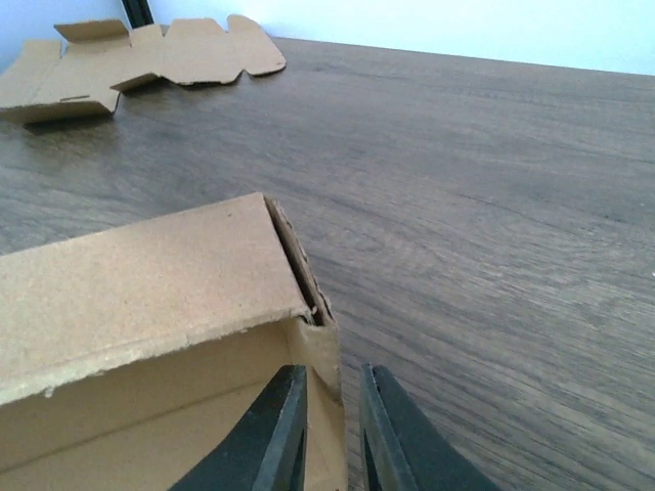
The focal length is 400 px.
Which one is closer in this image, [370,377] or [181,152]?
[370,377]

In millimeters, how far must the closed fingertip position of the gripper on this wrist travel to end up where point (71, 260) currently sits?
70

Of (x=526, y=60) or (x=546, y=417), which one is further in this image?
(x=526, y=60)

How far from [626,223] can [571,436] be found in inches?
5.55

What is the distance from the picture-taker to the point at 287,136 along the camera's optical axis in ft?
1.089

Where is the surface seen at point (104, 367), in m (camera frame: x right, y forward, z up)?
(-0.041, 0.073, -0.022)

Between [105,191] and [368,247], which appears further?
[105,191]

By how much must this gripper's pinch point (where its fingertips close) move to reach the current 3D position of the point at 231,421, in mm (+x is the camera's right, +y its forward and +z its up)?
(-38, 60, -35)

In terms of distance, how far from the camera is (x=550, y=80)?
38.0 cm

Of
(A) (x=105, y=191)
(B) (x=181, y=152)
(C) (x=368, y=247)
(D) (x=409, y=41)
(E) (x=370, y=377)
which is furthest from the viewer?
(D) (x=409, y=41)

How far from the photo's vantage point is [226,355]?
17.2 cm

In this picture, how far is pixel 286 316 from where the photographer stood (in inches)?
3.16

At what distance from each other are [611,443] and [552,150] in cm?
21.1

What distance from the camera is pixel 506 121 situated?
1.068ft

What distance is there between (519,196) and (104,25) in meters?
0.604

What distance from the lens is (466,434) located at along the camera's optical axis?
5.81 inches

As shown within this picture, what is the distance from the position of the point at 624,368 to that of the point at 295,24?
565 millimetres

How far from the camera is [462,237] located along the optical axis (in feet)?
0.743

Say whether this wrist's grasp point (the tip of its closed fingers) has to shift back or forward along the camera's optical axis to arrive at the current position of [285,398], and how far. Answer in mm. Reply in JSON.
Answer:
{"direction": "back", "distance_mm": 21}

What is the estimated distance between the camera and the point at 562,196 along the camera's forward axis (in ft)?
0.811

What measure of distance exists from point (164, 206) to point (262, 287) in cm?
21.3

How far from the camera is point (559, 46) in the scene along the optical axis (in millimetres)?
419

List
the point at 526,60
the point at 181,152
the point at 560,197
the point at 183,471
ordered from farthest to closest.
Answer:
the point at 526,60, the point at 181,152, the point at 560,197, the point at 183,471

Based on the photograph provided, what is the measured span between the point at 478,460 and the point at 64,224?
0.274 meters

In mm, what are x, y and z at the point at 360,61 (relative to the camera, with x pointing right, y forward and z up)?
(40, 456, 211)

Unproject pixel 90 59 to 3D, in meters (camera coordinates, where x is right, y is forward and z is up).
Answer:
(-0.314, 0.528, 0.248)

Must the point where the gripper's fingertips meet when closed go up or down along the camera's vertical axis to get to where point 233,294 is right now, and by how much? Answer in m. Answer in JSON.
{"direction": "up", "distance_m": 0.024}
